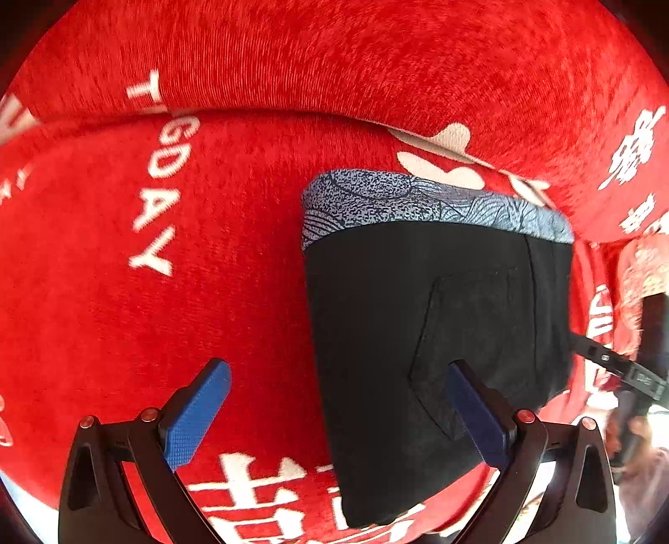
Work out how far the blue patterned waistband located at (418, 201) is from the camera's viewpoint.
I'd say 13.0 centimetres.
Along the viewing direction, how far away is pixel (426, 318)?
About 12.0 centimetres.
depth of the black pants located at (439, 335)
The camera is 12.1 centimetres from the black pants located at (439, 335).
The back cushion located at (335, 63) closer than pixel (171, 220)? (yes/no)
yes
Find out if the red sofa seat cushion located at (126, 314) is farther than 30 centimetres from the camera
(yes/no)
no
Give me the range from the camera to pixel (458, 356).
I'd estimate 12.4 centimetres.
